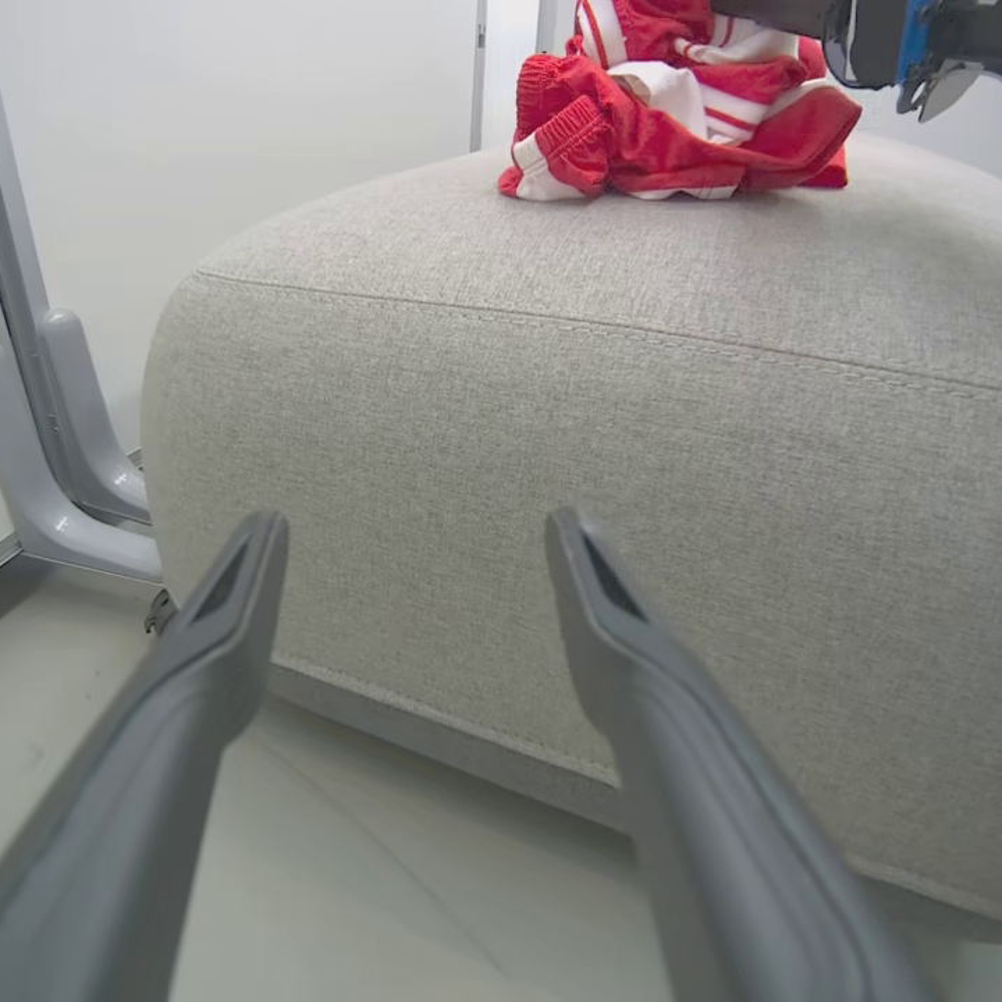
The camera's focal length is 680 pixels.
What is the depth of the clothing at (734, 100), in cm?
32.7
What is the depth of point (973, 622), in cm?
23.3
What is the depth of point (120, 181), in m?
0.62
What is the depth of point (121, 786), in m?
0.06
